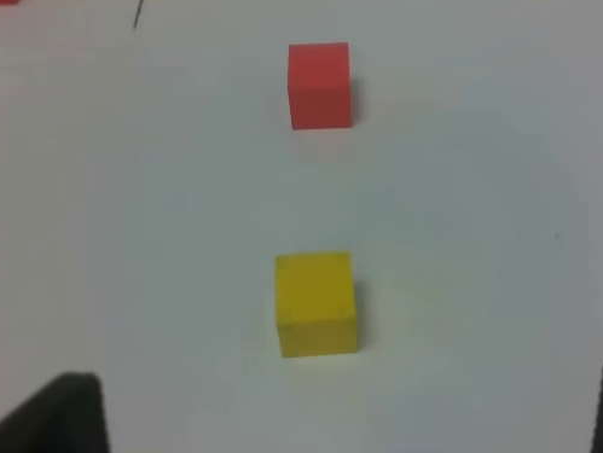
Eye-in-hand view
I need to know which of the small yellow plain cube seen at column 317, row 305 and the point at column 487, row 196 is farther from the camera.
the point at column 487, row 196
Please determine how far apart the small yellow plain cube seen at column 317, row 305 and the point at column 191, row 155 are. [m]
0.170 m
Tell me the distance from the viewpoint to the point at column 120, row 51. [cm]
56.4 cm
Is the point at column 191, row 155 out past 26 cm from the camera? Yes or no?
yes
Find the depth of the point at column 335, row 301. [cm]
37.3 cm
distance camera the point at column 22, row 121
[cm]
52.3 cm
